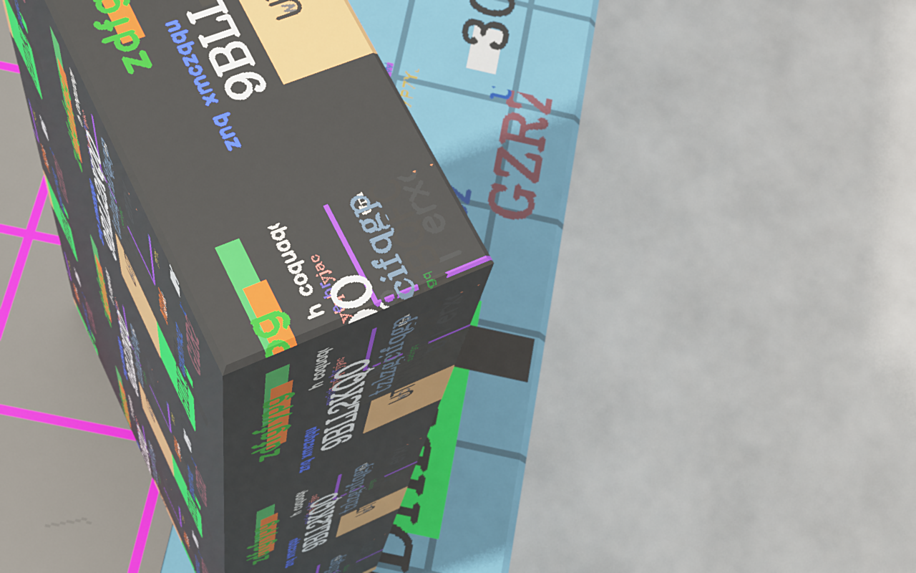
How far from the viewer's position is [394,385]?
213mm

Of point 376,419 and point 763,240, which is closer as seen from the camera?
point 376,419

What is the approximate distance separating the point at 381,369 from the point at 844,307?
945 mm

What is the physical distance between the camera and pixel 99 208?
0.742 ft

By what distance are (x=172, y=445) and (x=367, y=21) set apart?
0.170 m

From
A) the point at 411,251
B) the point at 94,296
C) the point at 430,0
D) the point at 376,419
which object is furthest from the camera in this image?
the point at 430,0

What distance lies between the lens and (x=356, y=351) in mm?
191

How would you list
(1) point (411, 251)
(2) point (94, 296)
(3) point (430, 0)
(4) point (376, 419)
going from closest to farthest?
(1) point (411, 251)
(4) point (376, 419)
(2) point (94, 296)
(3) point (430, 0)

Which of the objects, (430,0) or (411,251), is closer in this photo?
(411,251)

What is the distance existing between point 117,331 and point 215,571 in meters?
0.050

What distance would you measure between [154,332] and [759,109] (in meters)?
0.993

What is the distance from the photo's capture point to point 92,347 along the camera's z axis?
1.145 ft

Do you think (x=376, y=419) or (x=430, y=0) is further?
(x=430, y=0)

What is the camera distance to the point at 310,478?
23.7 cm

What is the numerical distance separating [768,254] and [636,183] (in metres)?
0.113

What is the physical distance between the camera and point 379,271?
0.183 metres

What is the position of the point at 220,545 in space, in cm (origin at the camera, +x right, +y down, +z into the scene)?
(-4.1, 4.5, 25.5)

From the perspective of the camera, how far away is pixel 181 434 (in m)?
0.243

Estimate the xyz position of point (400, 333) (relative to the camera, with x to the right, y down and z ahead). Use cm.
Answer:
(-0.8, 0.6, 19.3)

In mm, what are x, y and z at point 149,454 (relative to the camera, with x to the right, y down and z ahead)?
(-67, 37, 319)

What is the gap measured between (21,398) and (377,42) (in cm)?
13.4

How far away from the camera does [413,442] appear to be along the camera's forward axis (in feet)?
0.814

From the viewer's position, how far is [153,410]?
272 millimetres
